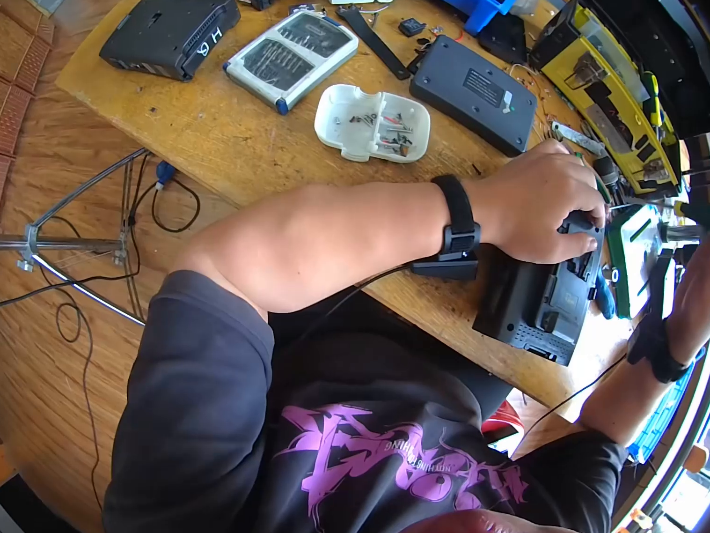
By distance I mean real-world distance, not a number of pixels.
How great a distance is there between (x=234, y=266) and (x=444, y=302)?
0.759 feet

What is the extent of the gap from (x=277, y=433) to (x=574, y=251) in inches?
12.51

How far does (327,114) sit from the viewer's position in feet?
0.944

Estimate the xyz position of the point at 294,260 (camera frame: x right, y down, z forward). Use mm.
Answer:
(-48, -5, 225)

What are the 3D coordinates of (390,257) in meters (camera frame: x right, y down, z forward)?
(0.031, -0.007, 0.247)

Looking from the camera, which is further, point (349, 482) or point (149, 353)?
point (349, 482)

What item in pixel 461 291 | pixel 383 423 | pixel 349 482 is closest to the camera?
pixel 349 482

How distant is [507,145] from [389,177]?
0.164 meters

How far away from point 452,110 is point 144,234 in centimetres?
117.2

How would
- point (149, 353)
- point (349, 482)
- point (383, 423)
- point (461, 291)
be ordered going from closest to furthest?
point (149, 353)
point (349, 482)
point (383, 423)
point (461, 291)

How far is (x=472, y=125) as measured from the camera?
0.304 m

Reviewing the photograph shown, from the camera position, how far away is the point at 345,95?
0.281 meters

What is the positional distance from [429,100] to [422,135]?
6.1cm

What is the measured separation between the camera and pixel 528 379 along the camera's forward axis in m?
0.343

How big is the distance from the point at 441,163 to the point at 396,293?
16.2 centimetres

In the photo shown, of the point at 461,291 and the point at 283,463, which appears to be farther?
the point at 461,291

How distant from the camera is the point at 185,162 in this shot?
0.283 meters

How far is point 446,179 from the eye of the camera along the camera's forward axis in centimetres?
24.2

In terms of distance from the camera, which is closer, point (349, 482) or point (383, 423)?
point (349, 482)

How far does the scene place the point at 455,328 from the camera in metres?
0.327

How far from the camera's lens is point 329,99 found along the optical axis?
0.930 ft

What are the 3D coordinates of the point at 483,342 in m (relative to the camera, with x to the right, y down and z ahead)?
(0.165, 0.096, 0.333)

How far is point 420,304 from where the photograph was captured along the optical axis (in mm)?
319
